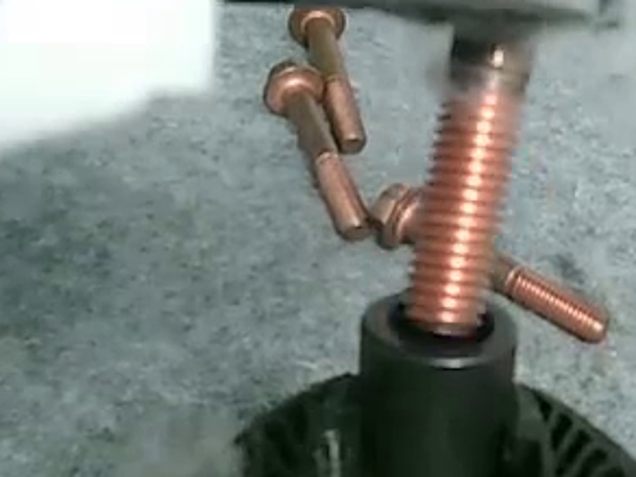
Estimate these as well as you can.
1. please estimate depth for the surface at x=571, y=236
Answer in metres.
approx. 0.29 m
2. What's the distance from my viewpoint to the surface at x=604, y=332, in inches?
approx. 10 in
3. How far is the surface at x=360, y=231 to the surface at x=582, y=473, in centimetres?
approx. 18 cm
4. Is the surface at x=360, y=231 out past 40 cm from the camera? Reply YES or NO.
NO
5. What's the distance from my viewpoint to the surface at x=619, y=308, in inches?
approx. 11 in
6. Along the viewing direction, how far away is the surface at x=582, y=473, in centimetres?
approx. 11 cm
